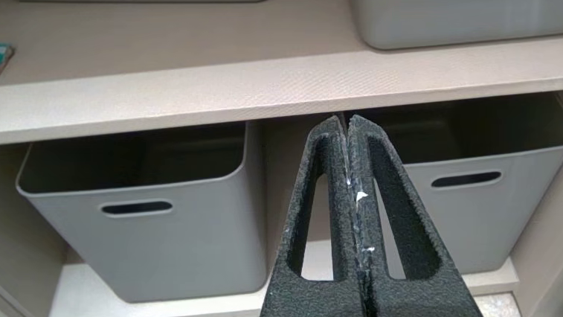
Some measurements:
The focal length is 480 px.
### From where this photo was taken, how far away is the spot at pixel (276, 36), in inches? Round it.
19 inches

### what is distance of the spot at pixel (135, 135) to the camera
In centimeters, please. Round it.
82 centimeters

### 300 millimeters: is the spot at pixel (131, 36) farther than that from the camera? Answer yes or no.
Yes

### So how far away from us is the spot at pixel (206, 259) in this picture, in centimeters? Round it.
65 centimeters

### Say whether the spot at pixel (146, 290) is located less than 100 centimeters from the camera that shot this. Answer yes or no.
Yes

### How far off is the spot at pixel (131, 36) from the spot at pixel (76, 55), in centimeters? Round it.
6 centimeters

